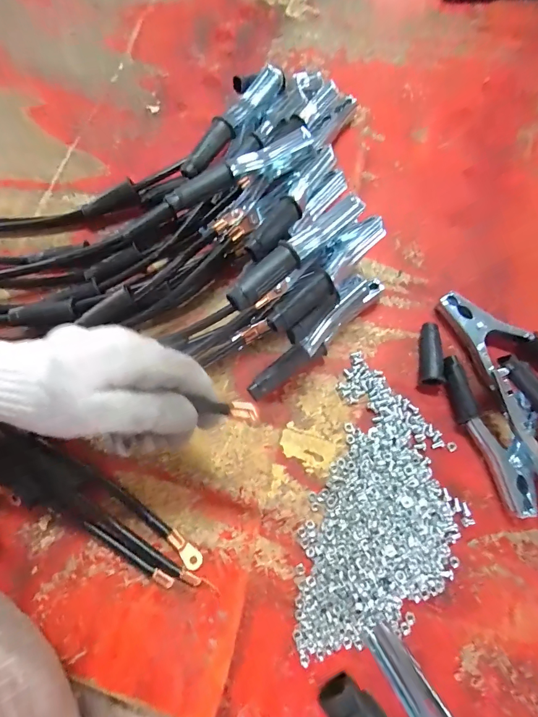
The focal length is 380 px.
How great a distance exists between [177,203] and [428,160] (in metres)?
0.32

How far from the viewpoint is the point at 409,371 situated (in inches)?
14.64

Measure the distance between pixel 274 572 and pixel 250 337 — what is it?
0.21 m

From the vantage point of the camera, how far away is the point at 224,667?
0.973 ft

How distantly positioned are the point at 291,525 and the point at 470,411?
191mm

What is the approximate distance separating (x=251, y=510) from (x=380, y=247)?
0.30 meters

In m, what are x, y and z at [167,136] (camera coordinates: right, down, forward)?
(-0.131, -0.287, 0.487)

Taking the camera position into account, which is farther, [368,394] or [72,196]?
[72,196]

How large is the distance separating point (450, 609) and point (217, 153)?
1.490 ft

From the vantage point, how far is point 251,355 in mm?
378

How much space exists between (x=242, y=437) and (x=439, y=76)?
1.746 feet

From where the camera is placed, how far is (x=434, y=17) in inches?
21.08

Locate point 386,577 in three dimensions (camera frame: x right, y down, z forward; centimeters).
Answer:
(9.6, 17.8, 30.5)

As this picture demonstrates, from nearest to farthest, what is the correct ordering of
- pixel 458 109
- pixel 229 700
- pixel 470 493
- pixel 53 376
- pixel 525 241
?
pixel 53 376 < pixel 229 700 < pixel 470 493 < pixel 525 241 < pixel 458 109

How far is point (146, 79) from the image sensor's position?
19.90 inches

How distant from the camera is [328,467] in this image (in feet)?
1.13

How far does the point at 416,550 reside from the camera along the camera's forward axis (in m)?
0.31

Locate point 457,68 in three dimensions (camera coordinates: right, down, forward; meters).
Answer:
(0.252, -0.388, 0.504)

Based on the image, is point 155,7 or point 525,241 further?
point 155,7

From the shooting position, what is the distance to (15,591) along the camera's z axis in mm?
315

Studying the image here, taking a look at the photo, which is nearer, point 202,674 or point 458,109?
point 202,674

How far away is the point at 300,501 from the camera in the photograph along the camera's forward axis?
0.34 meters

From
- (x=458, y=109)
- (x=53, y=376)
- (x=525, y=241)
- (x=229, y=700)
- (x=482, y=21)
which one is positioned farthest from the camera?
(x=482, y=21)
